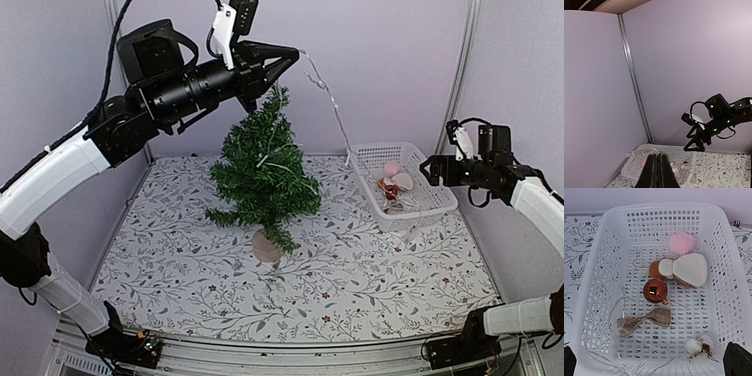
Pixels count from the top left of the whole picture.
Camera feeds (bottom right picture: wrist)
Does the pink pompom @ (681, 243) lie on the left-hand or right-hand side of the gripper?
To reach the pink pompom @ (681, 243), the hand has to go right.

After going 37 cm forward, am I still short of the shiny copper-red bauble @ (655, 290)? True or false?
false

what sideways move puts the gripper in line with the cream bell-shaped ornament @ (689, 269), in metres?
The lateral move that lines the hand up with the cream bell-shaped ornament @ (689, 269) is 0.091 m to the right.

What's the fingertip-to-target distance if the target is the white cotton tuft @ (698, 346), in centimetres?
The distance from the fingertips to the white cotton tuft @ (698, 346) is 22.0 cm.

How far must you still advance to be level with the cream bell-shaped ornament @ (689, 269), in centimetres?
Along where the gripper points, the separation between its tips and the cream bell-shaped ornament @ (689, 269) is 27.3 cm.

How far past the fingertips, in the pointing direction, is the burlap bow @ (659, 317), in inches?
Moving straight along its axis, the tool tip reaches the level of the burlap bow @ (659, 317) after 8.1 in.

